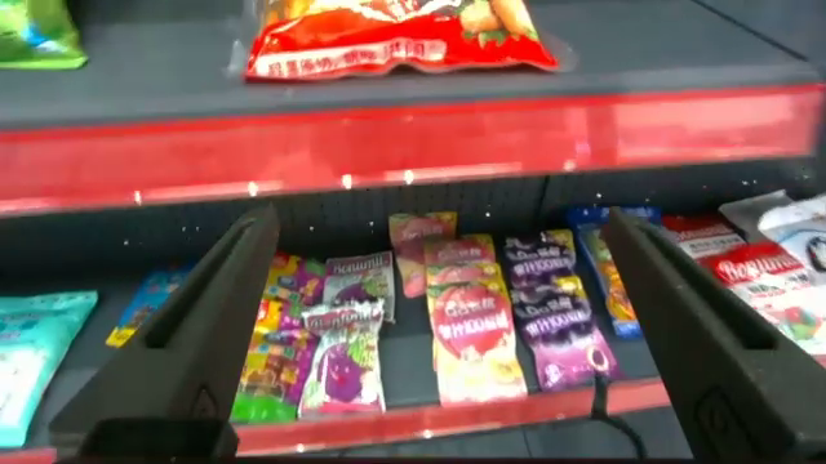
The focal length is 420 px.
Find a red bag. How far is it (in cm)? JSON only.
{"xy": [331, 39], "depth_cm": 22.6}
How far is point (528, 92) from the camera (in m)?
0.210
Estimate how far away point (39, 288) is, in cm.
62.9
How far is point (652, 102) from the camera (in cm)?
21.4
